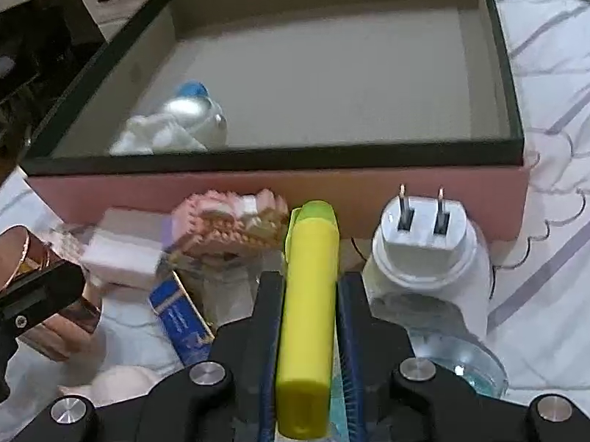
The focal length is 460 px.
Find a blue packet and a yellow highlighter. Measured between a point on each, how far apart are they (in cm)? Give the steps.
Blue packet: pixel (181, 317), depth ≈ 19.2 cm
Yellow highlighter: pixel (309, 317), depth ≈ 9.4 cm
Difference in the image plane ≈ 6.6 cm
Depth difference = 19.2 - 9.4 = 9.8 cm
Straight-line distance = √(difference in the image plane² + depth difference²) = √(6.6² + 9.8²) = 11.8 cm
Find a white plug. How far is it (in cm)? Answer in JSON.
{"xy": [427, 251], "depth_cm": 14.2}
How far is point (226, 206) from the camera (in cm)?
18.2
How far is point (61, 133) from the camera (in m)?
0.277
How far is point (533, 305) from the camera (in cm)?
16.3
